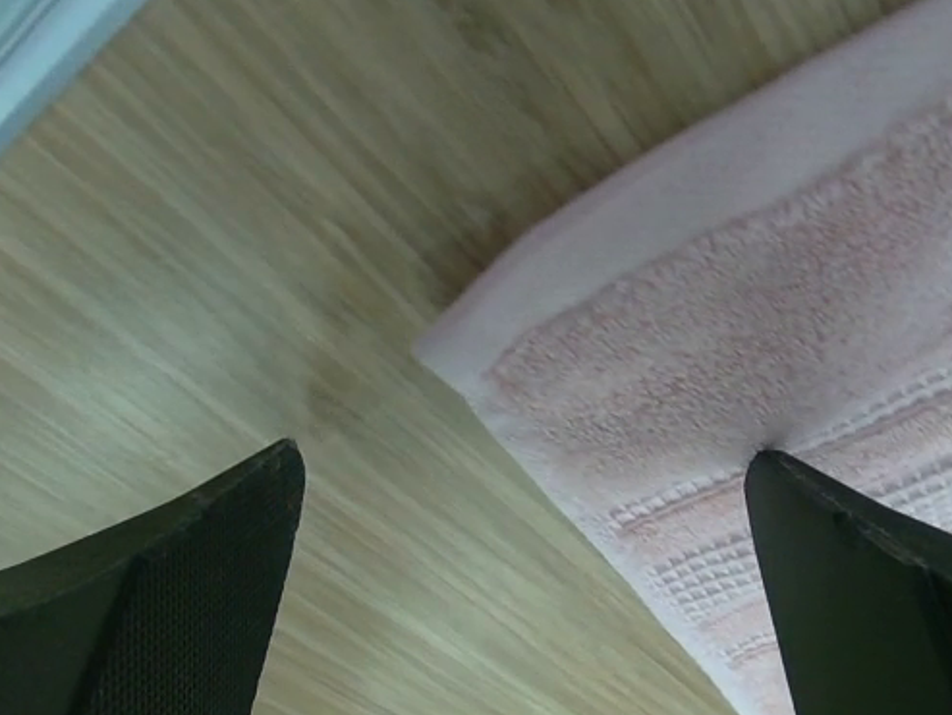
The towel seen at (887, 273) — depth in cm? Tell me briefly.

Depth: 12.8 cm.

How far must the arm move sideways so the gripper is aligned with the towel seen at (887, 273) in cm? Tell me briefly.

Should be 6.1 cm to the right.

